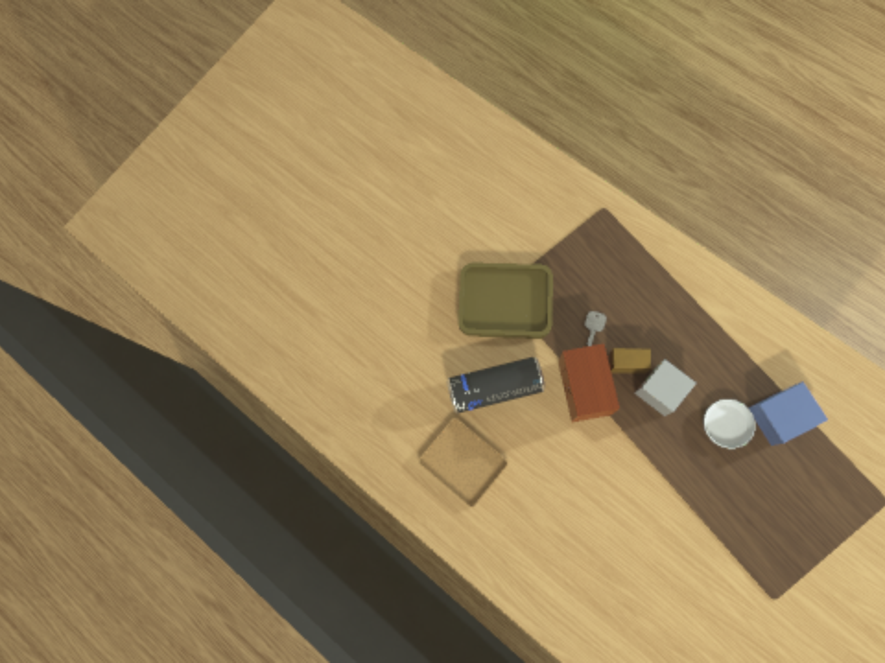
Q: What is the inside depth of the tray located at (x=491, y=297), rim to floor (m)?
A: 0.012
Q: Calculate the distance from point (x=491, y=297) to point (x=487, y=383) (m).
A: 0.146
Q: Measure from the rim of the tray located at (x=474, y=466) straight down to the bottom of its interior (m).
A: 0.010
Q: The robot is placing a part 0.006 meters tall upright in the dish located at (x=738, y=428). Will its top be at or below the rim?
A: yes
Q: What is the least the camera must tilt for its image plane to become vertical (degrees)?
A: 76
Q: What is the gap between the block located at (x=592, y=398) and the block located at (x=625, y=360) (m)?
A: 0.013
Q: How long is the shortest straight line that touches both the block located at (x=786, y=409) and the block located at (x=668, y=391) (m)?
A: 0.086
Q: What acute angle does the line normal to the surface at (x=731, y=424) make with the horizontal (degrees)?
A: 90
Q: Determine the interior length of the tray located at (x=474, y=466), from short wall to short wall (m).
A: 0.100
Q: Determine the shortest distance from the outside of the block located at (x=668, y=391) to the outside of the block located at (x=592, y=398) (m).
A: 0.041
